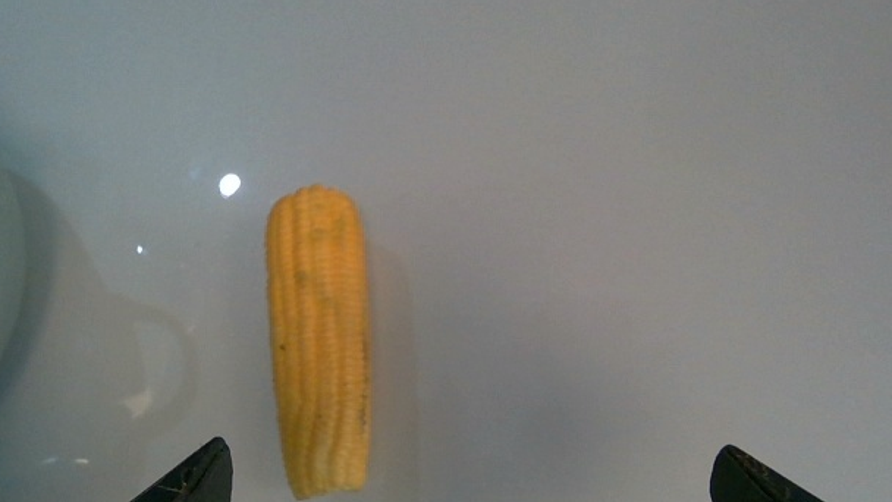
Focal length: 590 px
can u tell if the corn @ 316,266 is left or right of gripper Left.
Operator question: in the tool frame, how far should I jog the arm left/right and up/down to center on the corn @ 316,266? 59 mm left, 41 mm down.
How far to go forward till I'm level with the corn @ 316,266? About 178 mm.
